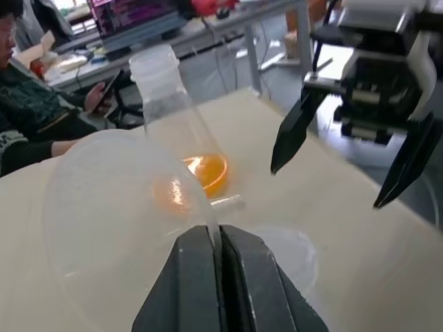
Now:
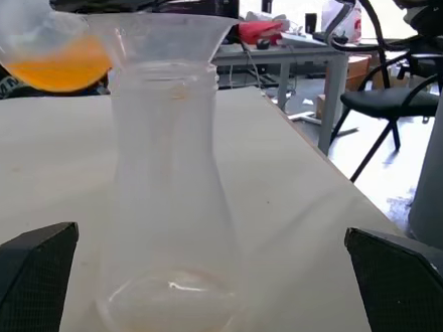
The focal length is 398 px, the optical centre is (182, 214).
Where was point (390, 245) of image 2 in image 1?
on the gripper
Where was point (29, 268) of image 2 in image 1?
on the gripper
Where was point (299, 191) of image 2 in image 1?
[343, 208]
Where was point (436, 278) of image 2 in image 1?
on the gripper
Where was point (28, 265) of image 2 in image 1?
on the gripper
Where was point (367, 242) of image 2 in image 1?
on the gripper
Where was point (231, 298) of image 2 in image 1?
out of view
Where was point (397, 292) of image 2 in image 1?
on the gripper
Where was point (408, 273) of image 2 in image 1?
on the gripper
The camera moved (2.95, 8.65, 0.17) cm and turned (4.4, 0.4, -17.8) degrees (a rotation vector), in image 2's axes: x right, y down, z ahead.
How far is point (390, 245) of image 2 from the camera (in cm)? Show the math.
Match in image 1: it moves with the camera, so can't triangulate
Depth by eye ≈ 8.1 cm
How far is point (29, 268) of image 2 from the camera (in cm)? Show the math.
Match in image 1: it moves with the camera, so can't triangulate
Depth by eye ≈ 7.0 cm
